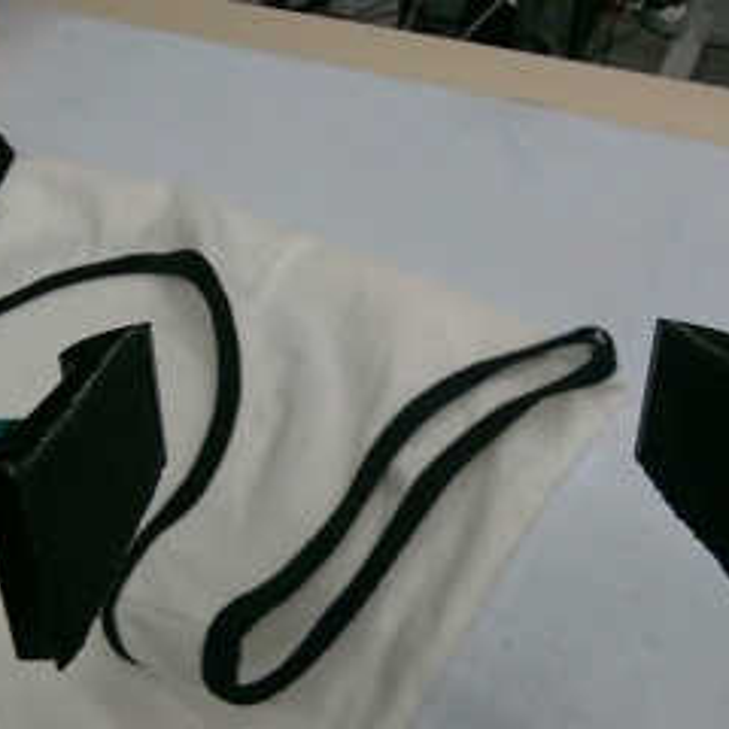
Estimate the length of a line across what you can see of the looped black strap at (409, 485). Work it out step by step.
Physical size ~ 17.0 cm
Edge pixels: (206, 683), (566, 334)
Size in the image = sqrt((566 - 206)**2 + (683 - 334)**2) = 501 px
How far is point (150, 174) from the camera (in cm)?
34.7
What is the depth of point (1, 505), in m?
0.068
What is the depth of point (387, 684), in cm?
18.2
